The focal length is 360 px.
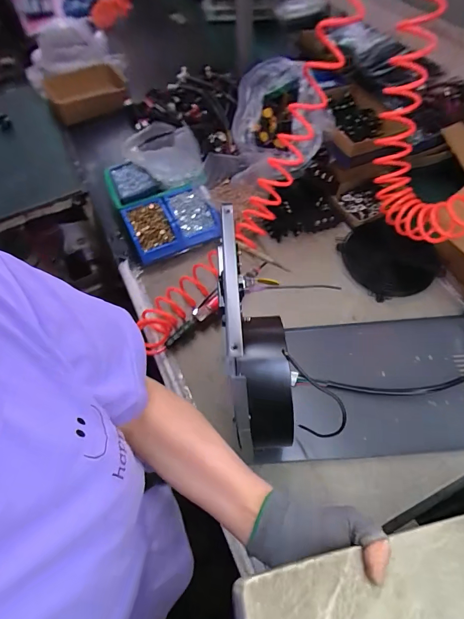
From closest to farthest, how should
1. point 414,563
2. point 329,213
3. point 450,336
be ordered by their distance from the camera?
point 414,563
point 450,336
point 329,213

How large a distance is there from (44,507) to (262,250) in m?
0.733

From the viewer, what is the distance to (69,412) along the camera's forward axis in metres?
0.269

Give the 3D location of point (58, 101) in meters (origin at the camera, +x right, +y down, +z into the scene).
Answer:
(-0.621, -0.743, 1.294)

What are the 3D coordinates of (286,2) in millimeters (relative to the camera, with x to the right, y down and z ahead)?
(244, -1375, 1621)

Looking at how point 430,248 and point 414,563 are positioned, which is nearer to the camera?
point 414,563

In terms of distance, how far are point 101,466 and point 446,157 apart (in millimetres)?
1067

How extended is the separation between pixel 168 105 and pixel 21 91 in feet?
2.268

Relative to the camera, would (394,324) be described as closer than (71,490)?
No

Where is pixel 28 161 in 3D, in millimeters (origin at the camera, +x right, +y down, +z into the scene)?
(-671, -489, 1192)

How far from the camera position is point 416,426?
2.150ft

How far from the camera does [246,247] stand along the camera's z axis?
34.41 inches

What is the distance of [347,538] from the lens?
11.95 inches

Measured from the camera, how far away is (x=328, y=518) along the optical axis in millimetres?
314

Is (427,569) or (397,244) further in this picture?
(397,244)

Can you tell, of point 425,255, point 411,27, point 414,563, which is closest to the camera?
point 414,563

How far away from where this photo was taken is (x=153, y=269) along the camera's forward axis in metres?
0.878

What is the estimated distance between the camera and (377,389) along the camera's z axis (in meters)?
0.687

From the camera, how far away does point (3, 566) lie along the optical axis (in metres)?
0.197

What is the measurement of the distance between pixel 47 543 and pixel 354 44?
162.6 cm

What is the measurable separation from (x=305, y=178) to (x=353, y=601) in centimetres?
89.5

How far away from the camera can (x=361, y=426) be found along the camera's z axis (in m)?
0.657

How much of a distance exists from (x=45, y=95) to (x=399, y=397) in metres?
1.493
